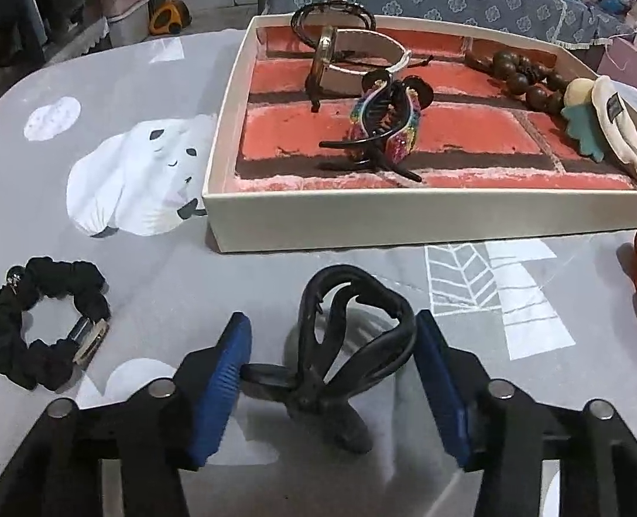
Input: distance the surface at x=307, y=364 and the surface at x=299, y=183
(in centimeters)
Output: 10.1 cm
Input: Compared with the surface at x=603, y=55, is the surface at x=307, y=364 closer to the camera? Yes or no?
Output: yes
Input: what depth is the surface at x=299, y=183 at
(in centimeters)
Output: 18.0 cm
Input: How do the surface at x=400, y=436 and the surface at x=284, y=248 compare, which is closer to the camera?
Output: the surface at x=400, y=436
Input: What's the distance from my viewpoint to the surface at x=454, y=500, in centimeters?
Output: 9.5 cm
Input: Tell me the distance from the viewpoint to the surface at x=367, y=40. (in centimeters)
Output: 24.4 cm
